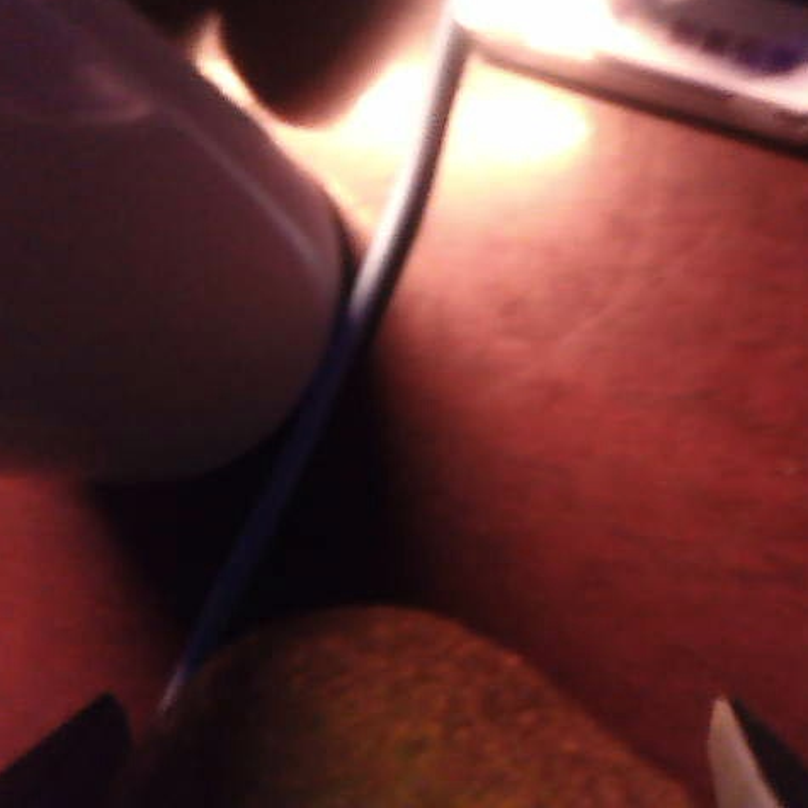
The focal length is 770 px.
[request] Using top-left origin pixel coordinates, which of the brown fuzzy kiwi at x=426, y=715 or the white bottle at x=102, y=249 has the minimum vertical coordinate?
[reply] the white bottle
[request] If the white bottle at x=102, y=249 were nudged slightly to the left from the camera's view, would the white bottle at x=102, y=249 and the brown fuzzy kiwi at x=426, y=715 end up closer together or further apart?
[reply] further apart
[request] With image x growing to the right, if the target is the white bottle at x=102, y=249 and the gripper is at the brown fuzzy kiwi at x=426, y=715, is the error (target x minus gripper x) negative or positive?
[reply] negative
